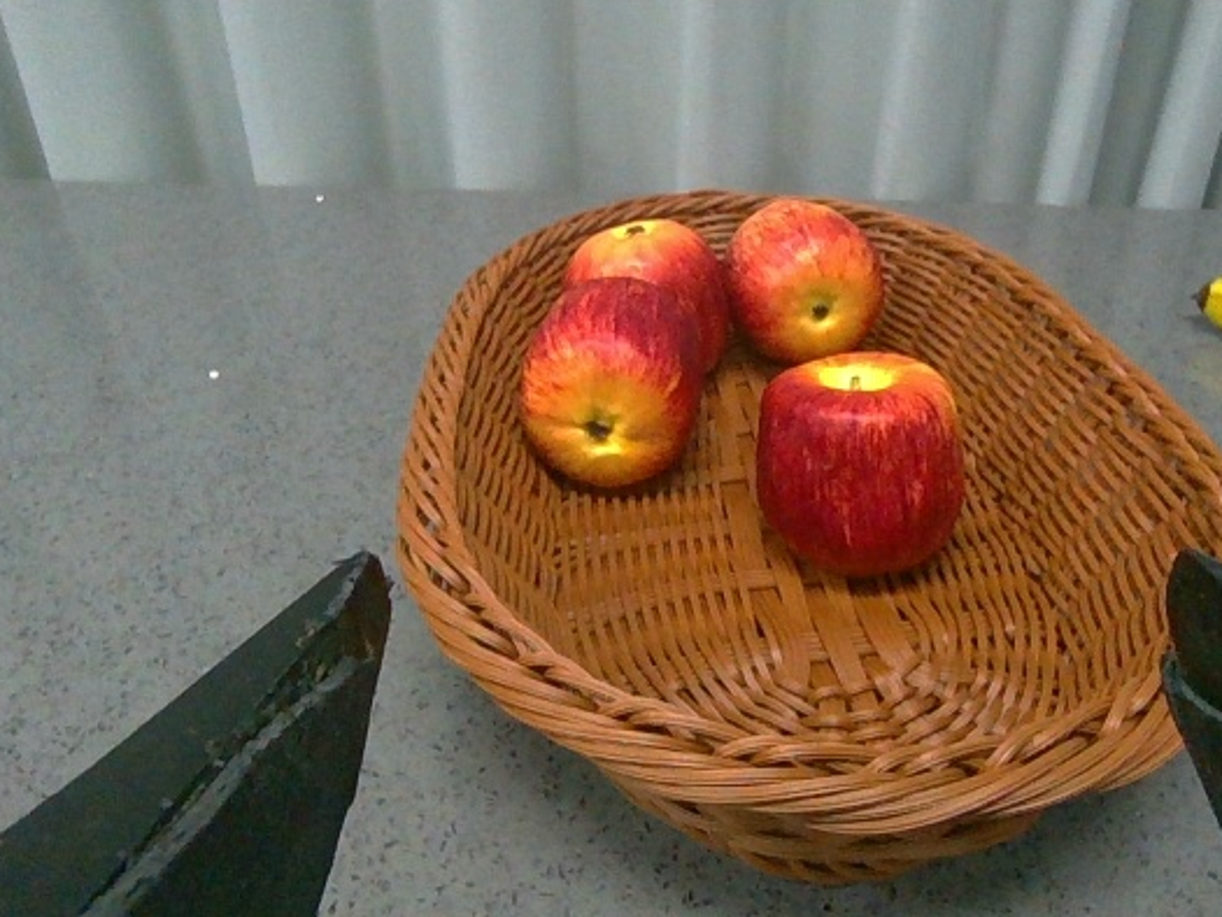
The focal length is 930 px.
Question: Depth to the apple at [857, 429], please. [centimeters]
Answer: 26.8 cm from the camera.

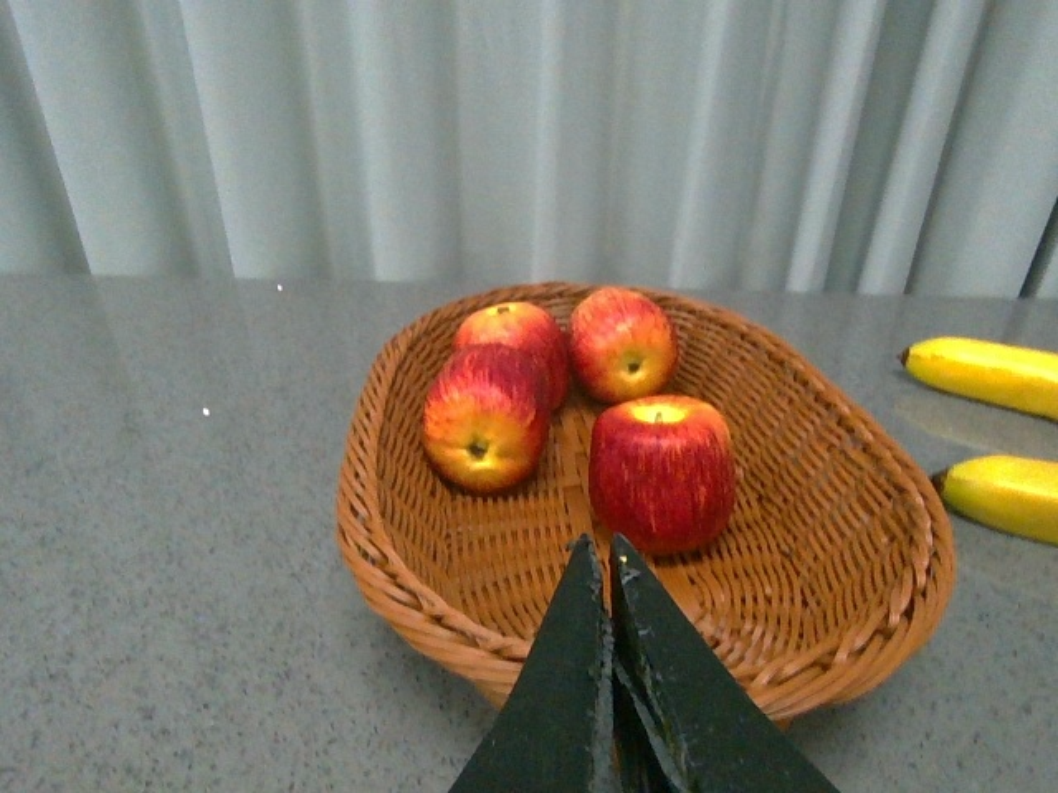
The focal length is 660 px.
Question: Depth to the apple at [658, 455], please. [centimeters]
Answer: 26.9 cm from the camera.

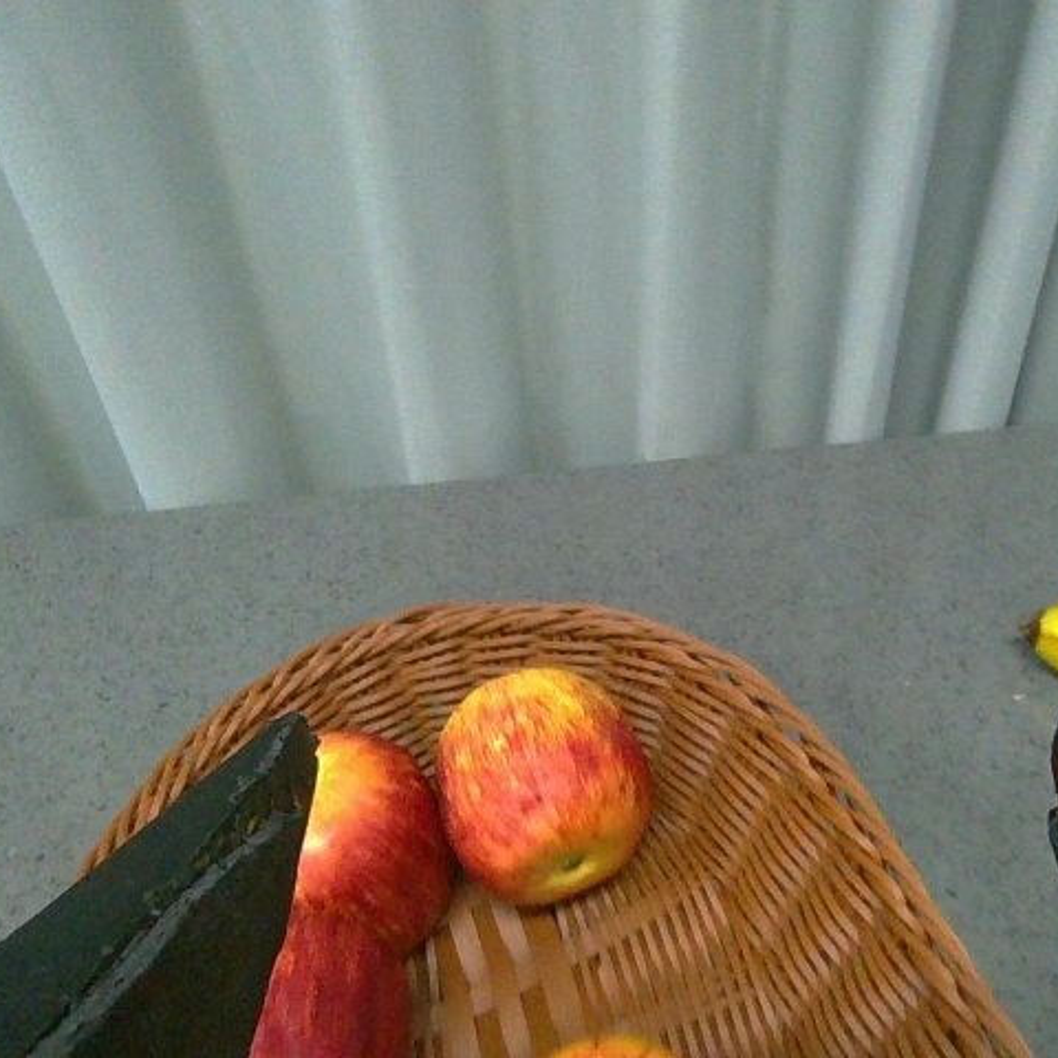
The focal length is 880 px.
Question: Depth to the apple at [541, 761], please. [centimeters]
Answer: 26.2 cm from the camera.

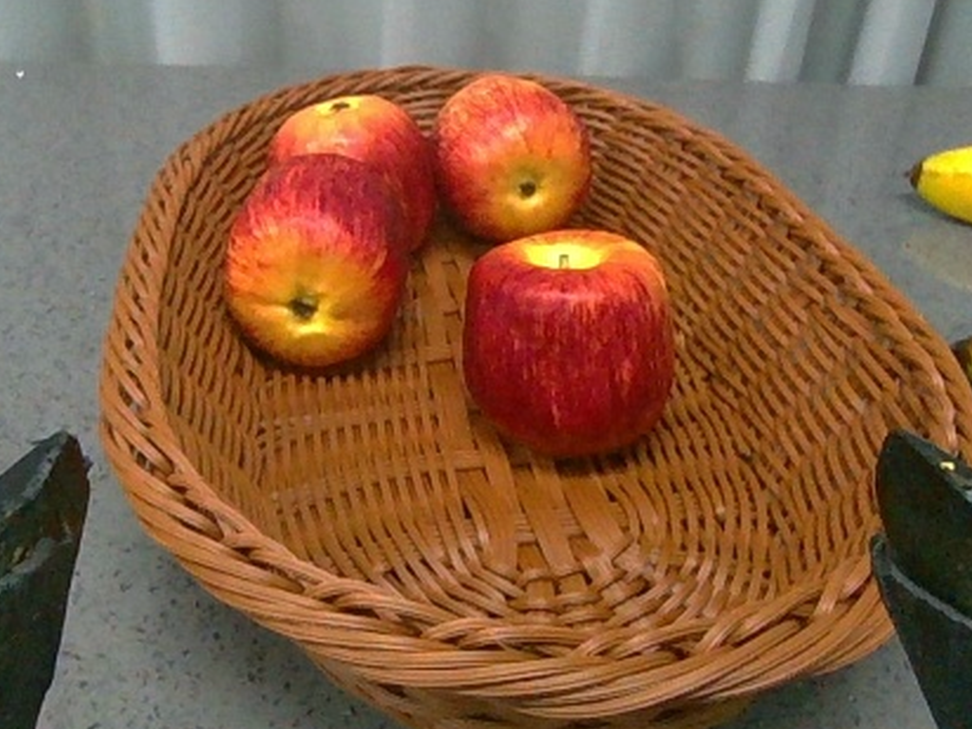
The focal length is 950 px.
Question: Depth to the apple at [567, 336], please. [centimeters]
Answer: 26.7 cm from the camera.

